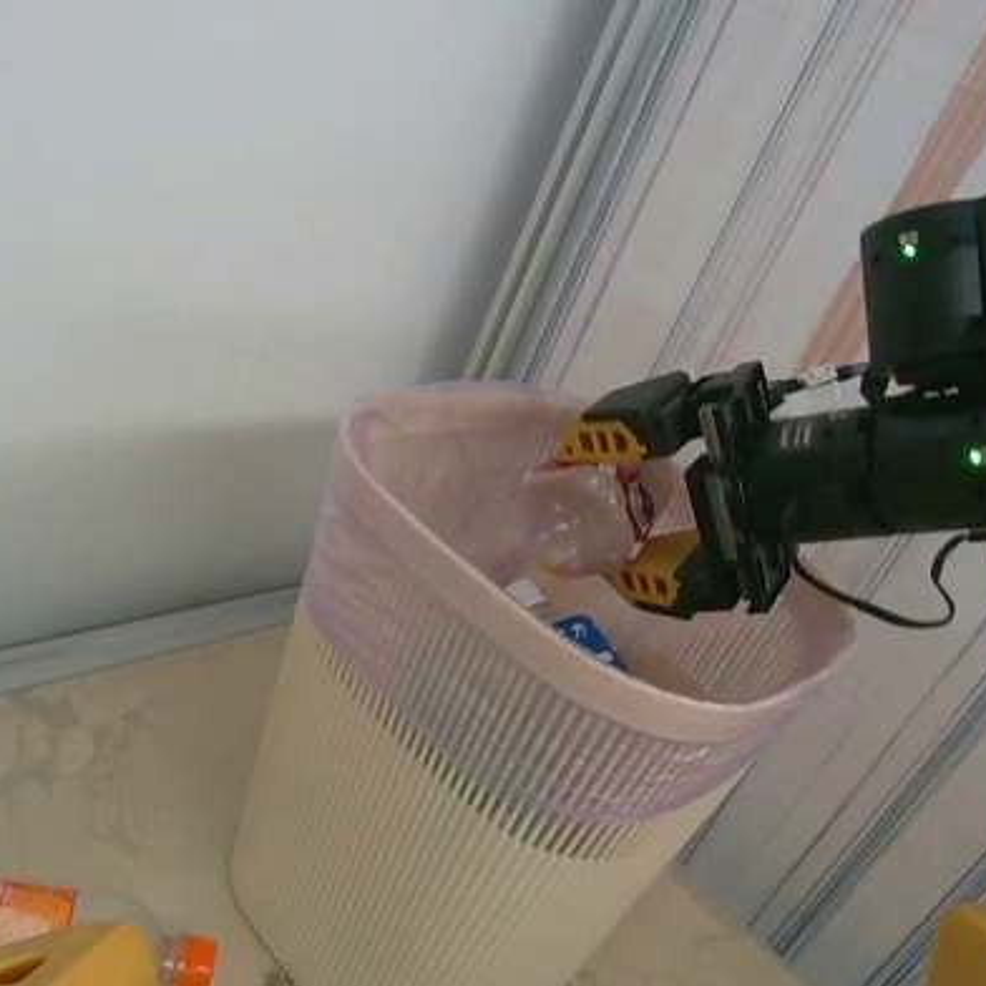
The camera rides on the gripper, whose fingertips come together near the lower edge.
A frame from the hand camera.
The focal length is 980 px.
<question>In the left-right direction, how far is the orange label at pixel column 18, row 911 from the fingers? I need it in inches. Answer in JSON. Positive means right.</question>
<answer>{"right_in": -9.5}</answer>
<question>How far away along the pointing direction is the orange label at pixel column 18, row 911 from the gripper fingertips? I need it in inches. Answer in JSON.</question>
<answer>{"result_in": 10.8}</answer>
